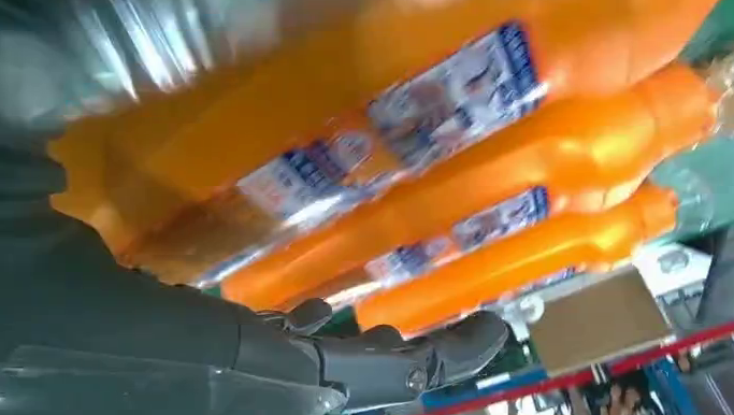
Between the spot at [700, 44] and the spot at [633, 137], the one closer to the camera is the spot at [633, 137].
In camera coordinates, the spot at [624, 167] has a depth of 0.224m.
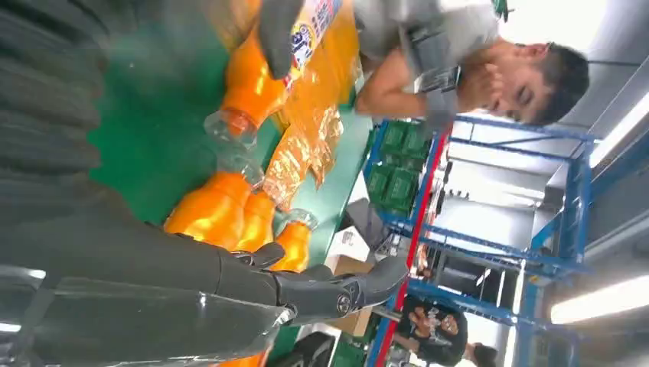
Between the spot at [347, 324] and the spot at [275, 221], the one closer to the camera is the spot at [275, 221].
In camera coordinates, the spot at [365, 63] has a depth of 0.833m.
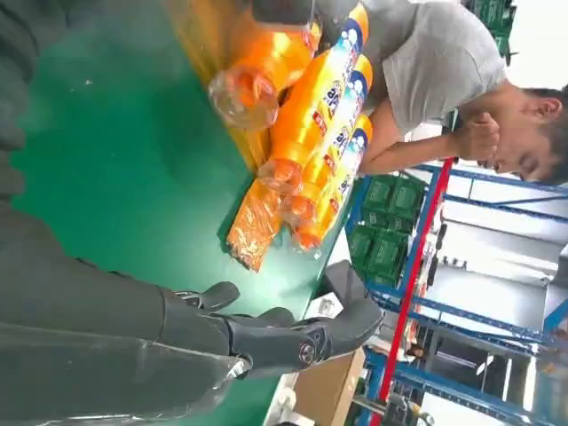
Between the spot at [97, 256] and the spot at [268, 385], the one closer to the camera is the spot at [97, 256].
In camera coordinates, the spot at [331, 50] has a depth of 0.528m.
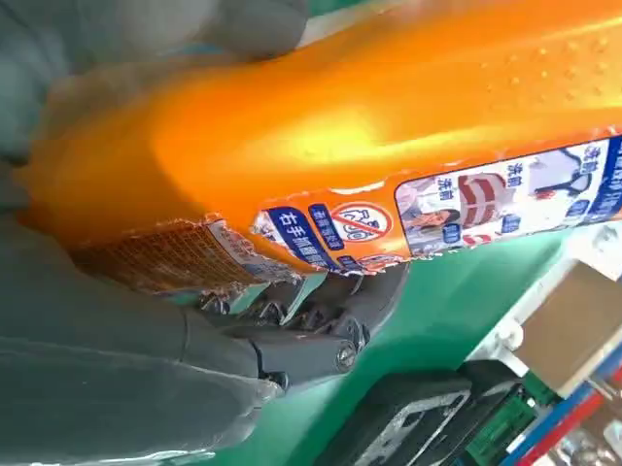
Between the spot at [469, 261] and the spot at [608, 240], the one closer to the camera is the spot at [469, 261].
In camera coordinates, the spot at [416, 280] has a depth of 0.428m.
